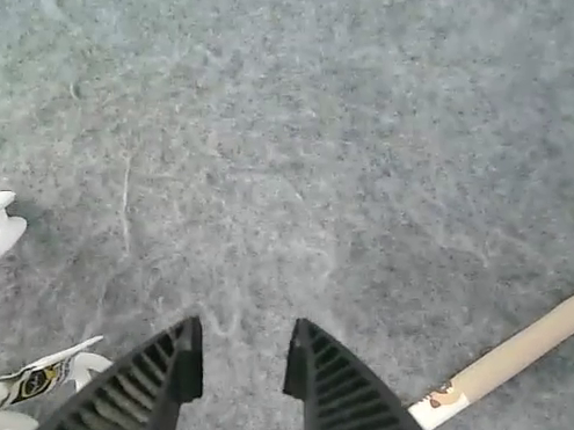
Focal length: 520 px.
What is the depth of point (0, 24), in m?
0.31
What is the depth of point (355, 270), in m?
0.22
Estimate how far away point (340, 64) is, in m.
0.25
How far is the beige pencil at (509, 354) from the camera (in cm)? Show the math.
Actual span ≈ 1.2 cm
Opposite edges: (501, 343), (520, 370)
Apparent span = √((520 − 501)² + (370 − 343)²) = 33 px
Depth = focal length × actual span ÷ apparent span = 520 × 1.2 ÷ 33 = 18.9 cm
